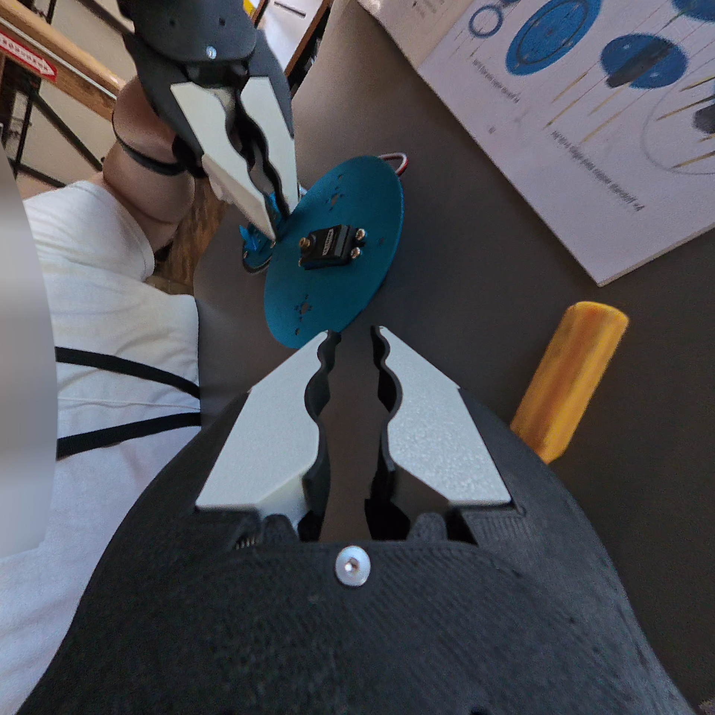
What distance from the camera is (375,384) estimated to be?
0.558ft

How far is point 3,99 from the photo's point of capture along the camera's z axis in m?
4.318

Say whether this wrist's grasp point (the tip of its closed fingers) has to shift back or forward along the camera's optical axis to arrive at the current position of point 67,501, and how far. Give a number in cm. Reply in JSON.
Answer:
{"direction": "forward", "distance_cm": 6.5}

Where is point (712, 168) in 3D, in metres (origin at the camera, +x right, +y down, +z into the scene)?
(0.115, -0.061, 0.097)

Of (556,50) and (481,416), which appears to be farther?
(556,50)

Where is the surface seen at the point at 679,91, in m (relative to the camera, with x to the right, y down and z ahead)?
(0.115, -0.095, 0.108)

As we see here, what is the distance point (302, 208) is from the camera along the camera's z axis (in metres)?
0.208

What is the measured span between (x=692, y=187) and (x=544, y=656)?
142mm

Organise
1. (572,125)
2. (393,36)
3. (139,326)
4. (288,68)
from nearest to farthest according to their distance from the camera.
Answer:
(572,125) < (393,36) < (139,326) < (288,68)

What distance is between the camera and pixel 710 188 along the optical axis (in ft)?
0.317

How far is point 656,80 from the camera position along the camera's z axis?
0.113 meters

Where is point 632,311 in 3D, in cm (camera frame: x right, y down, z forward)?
(9.4, -1.6, 10.2)

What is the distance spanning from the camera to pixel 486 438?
3.09 inches

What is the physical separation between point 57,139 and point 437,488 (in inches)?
309.59

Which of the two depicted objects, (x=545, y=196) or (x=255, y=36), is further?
(x=255, y=36)

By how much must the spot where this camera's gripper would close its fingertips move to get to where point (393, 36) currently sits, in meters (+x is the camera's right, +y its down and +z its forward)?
(0.028, -0.224, 0.068)

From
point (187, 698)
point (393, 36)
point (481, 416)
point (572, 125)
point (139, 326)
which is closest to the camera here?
point (187, 698)

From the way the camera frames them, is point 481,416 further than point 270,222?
No

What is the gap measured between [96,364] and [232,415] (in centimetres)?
27.7

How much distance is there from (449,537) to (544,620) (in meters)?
0.022

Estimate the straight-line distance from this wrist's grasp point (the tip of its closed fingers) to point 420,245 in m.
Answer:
0.067

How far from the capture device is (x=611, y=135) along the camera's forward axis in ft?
0.391

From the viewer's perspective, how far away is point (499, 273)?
13.7 cm

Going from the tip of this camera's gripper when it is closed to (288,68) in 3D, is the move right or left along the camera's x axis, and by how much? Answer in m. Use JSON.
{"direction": "left", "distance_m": 0.384}

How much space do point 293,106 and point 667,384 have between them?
1.430 feet

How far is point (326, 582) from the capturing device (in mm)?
48

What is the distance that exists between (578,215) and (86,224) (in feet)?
1.471
